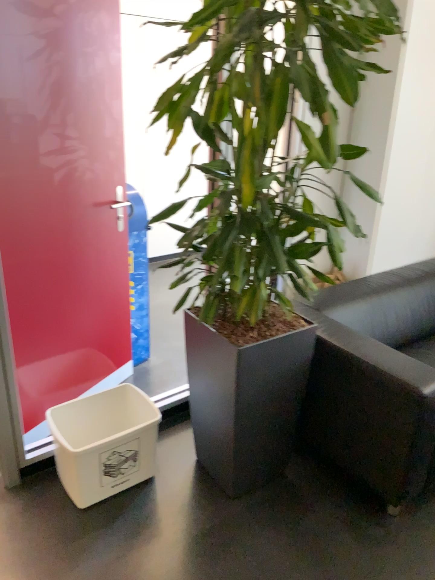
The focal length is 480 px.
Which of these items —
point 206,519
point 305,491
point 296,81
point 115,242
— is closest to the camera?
point 296,81

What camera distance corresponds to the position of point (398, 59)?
2.35 meters

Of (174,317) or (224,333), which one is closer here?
(224,333)

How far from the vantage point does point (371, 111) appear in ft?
8.09

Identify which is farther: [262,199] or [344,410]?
[344,410]

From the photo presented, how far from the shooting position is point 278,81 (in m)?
1.35

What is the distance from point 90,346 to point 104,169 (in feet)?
3.01

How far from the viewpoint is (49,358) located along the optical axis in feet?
7.50

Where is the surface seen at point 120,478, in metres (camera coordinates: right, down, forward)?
(-0.40, 0.80, 2.00)

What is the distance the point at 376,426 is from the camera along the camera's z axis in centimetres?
183

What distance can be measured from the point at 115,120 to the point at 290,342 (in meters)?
1.37

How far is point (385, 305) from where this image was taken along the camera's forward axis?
250 cm

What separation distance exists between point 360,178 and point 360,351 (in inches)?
42.5

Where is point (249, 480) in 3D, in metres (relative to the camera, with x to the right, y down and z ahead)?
(0.14, 0.83, 2.04)

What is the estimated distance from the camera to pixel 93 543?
70.4 inches

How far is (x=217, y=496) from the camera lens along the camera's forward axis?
2.03m

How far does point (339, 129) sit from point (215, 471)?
182 cm

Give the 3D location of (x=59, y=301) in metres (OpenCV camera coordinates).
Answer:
(-0.74, 0.08, 2.27)

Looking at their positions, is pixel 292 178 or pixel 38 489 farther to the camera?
pixel 38 489

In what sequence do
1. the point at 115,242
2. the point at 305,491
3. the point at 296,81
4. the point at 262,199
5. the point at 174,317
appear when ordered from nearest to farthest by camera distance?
the point at 296,81
the point at 262,199
the point at 305,491
the point at 115,242
the point at 174,317

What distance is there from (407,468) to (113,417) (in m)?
1.25

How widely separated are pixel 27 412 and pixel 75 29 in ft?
5.45

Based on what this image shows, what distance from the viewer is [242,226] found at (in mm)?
1550
